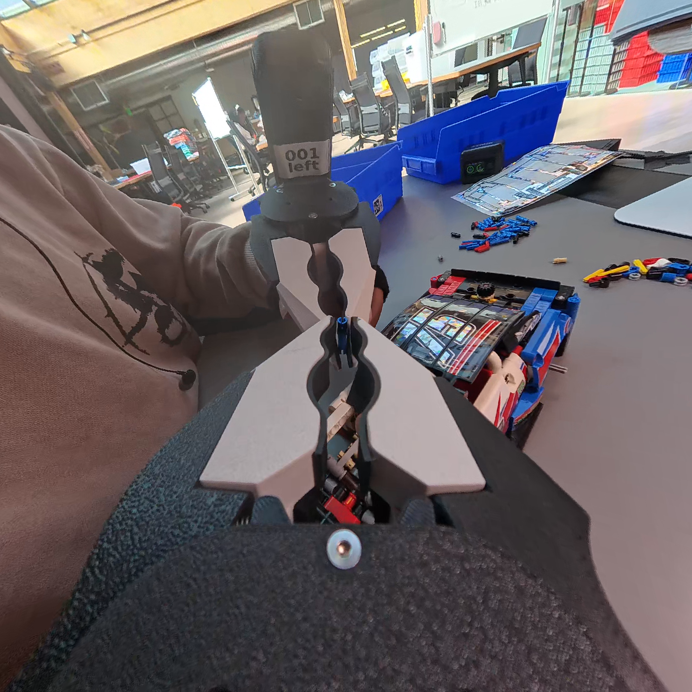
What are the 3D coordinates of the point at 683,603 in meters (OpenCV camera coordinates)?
(0.147, 0.112, 0.126)

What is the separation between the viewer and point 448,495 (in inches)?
2.44

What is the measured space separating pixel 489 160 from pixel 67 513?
2.397 ft

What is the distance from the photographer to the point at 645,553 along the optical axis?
0.461 ft

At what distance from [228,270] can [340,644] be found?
34.6 centimetres

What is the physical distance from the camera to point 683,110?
97.79 inches

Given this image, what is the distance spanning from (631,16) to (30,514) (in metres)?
0.666

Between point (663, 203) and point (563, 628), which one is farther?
point (663, 203)

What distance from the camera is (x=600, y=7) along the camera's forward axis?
3.482 metres

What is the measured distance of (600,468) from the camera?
17.1cm

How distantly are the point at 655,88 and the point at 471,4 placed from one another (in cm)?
280.6

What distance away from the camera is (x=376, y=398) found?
86 millimetres

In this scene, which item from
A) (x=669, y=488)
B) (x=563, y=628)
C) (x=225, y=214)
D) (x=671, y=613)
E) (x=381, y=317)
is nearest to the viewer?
(x=563, y=628)

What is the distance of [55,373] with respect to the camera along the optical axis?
193 mm

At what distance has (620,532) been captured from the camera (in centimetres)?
14.8

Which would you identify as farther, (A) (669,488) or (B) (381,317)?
(B) (381,317)

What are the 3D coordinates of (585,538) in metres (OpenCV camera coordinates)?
(0.120, 0.096, 0.146)
